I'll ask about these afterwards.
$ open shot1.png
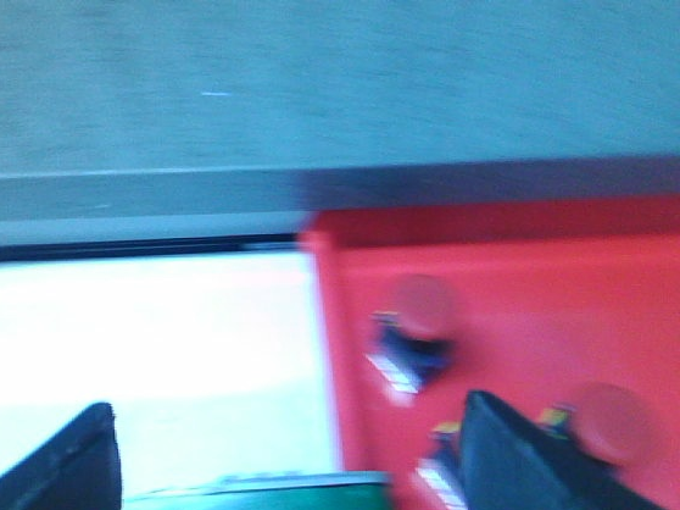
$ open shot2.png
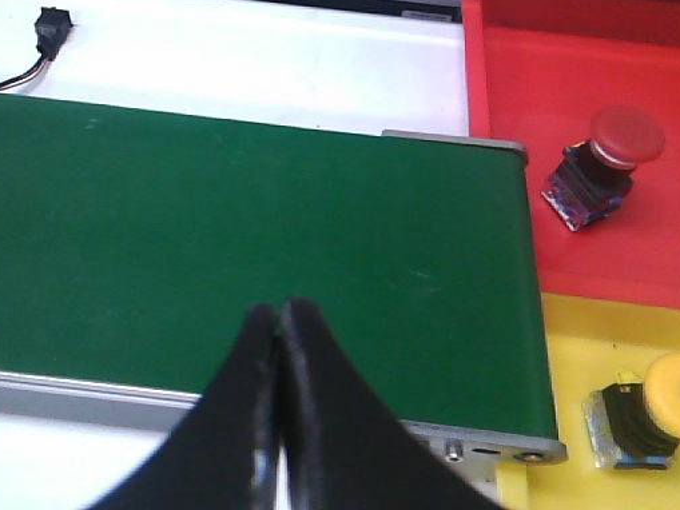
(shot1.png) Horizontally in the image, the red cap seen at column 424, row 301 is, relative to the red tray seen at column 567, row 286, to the left.
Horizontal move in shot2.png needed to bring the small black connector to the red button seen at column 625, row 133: right.
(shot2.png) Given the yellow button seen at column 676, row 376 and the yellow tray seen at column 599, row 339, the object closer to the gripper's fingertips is the yellow button.
